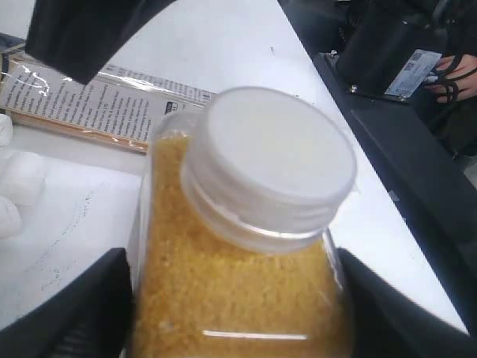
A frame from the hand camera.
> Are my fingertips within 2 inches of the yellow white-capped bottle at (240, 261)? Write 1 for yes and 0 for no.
1
